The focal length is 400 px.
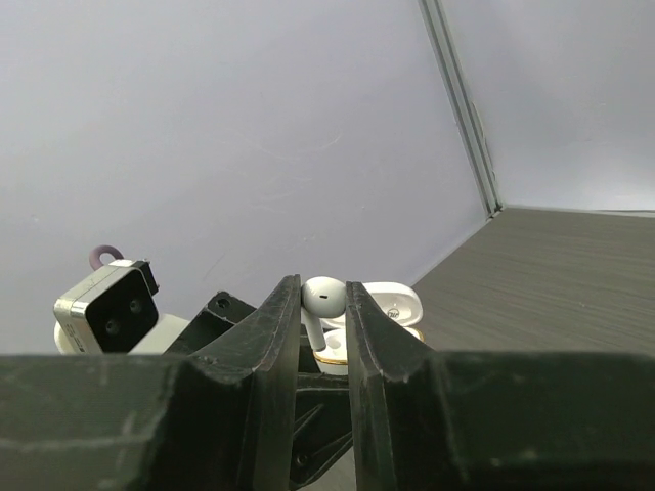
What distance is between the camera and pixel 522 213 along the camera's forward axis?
0.817 m

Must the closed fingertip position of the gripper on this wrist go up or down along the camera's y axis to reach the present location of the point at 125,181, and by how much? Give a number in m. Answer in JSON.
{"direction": "up", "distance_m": 0.108}

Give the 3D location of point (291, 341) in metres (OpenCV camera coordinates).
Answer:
(-0.008, 0.021, 0.088)

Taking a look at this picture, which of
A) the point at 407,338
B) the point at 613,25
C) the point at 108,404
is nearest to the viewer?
the point at 108,404

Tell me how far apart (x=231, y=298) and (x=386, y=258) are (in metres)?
0.589

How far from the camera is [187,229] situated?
2.023ft

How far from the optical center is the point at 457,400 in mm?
31

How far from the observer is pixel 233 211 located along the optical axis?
0.648 metres

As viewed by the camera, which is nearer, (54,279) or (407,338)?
(407,338)

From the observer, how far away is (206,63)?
596 mm

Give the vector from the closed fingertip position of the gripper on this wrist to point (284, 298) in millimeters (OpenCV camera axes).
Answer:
(-11, -2, -27)

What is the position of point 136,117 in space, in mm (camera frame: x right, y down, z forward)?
(-271, -180, 561)

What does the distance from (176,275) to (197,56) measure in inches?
13.00

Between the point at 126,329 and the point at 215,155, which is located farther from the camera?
the point at 215,155

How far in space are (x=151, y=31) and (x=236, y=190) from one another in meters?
0.251

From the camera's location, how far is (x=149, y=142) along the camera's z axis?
22.59 inches

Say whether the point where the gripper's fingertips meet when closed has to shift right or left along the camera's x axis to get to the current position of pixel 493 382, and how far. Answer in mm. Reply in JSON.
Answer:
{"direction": "right", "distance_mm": 16}

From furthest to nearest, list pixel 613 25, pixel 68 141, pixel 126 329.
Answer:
pixel 613 25 → pixel 68 141 → pixel 126 329

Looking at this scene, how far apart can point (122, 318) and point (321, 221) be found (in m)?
0.527

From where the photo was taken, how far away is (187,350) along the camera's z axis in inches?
8.67

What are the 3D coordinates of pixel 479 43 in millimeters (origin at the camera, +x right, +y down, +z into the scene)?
(285, -383, 753)

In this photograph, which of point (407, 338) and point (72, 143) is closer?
point (407, 338)

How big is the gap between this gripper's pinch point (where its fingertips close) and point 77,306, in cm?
13.3

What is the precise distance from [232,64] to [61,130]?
257 millimetres

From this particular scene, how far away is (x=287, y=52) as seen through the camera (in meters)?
0.655

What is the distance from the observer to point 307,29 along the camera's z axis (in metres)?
0.667

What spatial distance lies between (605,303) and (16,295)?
2.553ft
